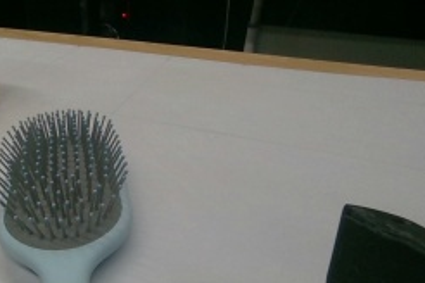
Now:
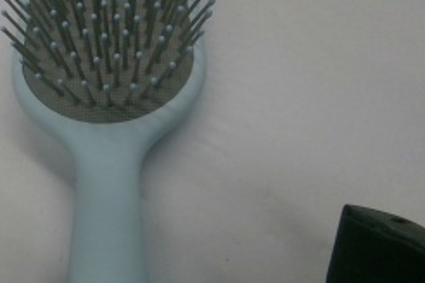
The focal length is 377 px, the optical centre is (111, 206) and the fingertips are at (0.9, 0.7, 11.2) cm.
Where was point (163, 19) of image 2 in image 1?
[96, 180]
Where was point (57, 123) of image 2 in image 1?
[28, 252]
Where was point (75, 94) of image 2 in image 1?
[40, 230]
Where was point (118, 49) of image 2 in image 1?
[68, 198]
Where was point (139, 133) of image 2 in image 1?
[86, 254]
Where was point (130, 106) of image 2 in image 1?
[79, 237]
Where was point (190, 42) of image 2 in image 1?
[117, 190]
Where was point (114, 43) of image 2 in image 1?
[65, 195]
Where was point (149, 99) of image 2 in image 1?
[92, 232]
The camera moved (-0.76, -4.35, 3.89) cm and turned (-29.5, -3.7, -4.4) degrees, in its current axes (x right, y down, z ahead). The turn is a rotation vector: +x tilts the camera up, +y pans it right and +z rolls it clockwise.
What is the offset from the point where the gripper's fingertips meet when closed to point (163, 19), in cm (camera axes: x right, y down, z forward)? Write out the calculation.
Same point in image 1: (96, 180)
Lens distortion: small
Without the rotation = (96, 180) rotated by (29.5, 3.7, 4.4) degrees = (131, -43)
Parallax in y = -43 - 19 = -62 px
Pixels from centre = -43 - 206 = -249 px
Depth = (focal length * move down - pixels from centre * move ahead) / parallax = (377 * (-4.35) - (-249) * 3.89) / (-62) = (-1639.95 - (-968.61)) / (-62) = -671.34 / (-62) = 10.8 cm
Right of the camera = (x - centre x) * depth / focal length = (163 - 111) * 10.8 / 377 = 1.5 cm
Down from the camera = (y - centre y) * depth / focal length = (19 - 206) * 10.8 / 377 = -5.4 cm
From the fingertips = (right, down, depth) - fingertips = (1.5, -5.4, 10.8) - (0.9, 0.7, 11.2) = (0.6, -6.1, -0.4) cm
Is that point where the fingertips would close? no
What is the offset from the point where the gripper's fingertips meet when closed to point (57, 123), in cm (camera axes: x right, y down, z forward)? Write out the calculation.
Same point in image 1: (28, 252)
Lens distortion: small
Without the rotation = (28, 252) rotated by (29.5, 3.7, 4.4) degrees = (53, 44)
Parallax in y = 44 - 123 = -79 px
Pixels from centre = 44 - 206 = -162 px
Depth = (focal length * move down - pixels from centre * move ahead) / parallax = (377 * (-4.35) - (-162) * 3.89) / (-79) = (-1639.95 - (-630.18)) / (-79) = -1009.77 / (-79) = 12.8 cm
Right of the camera = (x - centre x) * depth / focal length = (57 - 111) * 12.8 / 377 = -1.8 cm
Down from the camera = (y - centre y) * depth / focal length = (123 - 206) * 12.8 / 377 = -2.8 cm
From the fingertips = (right, down, depth) - fingertips = (-1.8, -2.8, 12.8) - (0.9, 0.7, 11.2) = (-2.7, -3.5, 1.6) cm
Is that point where the fingertips would close? no
